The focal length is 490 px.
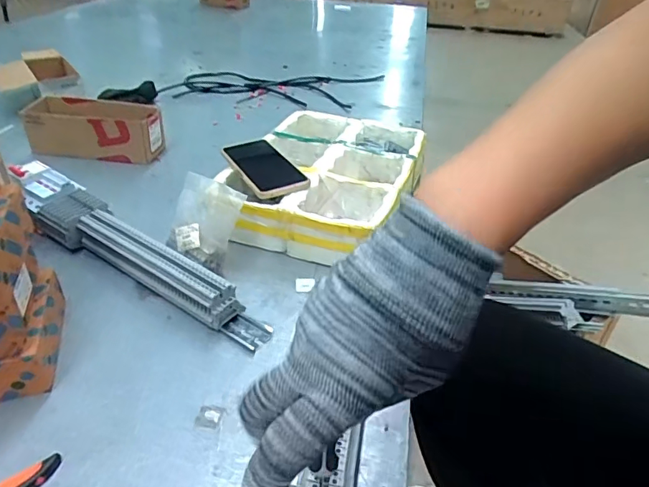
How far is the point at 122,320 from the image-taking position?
0.551 meters

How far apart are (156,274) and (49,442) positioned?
0.198 metres

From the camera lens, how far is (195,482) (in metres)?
0.404

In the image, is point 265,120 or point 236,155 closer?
point 236,155

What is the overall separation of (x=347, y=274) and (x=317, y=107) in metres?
0.953

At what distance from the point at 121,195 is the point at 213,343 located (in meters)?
0.481

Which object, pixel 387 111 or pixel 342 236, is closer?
pixel 342 236

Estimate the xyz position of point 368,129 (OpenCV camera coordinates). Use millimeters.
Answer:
(78, -202, 862)

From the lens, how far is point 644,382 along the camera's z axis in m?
0.443

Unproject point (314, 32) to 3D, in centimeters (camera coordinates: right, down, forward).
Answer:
(-4.1, -89.1, 206.0)

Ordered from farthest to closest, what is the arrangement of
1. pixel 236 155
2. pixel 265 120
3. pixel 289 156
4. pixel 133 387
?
pixel 265 120 → pixel 289 156 → pixel 236 155 → pixel 133 387

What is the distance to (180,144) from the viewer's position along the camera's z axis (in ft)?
3.205

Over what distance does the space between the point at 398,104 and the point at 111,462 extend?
98.2 cm

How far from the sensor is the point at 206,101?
3.793ft

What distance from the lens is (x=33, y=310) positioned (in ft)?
1.595

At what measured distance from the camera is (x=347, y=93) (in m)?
1.215

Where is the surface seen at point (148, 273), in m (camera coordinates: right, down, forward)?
(-0.205, 0.034, 0.567)

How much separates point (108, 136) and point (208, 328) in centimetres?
48.0

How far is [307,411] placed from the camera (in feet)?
0.700

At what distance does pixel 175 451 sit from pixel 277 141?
1.707ft

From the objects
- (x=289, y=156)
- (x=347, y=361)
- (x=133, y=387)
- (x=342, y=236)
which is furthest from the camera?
(x=289, y=156)

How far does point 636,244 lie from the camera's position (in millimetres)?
1390
